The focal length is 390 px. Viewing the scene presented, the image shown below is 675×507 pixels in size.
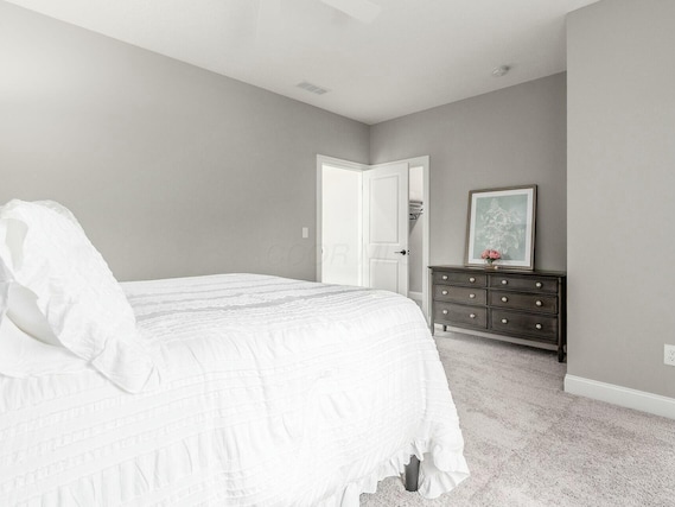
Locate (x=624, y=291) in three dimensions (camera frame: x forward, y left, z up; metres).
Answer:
(2.57, -1.91, -0.25)

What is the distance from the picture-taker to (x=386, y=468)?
1.48 m

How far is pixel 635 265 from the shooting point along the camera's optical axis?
8.27 feet

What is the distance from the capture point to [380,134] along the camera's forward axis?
18.1 ft

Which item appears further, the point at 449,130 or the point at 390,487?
the point at 449,130

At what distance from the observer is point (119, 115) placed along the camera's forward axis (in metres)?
3.25

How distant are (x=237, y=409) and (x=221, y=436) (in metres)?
0.07

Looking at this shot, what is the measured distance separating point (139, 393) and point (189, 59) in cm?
357

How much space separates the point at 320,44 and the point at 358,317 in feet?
8.98

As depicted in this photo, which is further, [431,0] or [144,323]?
[431,0]

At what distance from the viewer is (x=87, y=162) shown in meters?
3.10

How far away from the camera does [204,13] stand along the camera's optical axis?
285 centimetres

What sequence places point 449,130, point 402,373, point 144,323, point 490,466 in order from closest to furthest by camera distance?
point 144,323, point 402,373, point 490,466, point 449,130

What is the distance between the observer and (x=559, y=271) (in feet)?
12.3

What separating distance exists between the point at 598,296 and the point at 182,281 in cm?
278

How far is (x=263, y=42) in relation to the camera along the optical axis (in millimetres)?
3261

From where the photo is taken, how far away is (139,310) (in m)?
1.45

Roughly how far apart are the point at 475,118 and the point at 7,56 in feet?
14.1

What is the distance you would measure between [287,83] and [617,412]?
13.2 ft

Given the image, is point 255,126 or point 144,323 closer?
point 144,323

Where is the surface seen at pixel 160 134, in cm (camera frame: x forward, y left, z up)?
(350, 159, 106)

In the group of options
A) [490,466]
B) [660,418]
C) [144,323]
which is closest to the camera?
[144,323]

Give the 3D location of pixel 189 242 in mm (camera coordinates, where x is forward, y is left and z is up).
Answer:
(3671, 1398, 100)
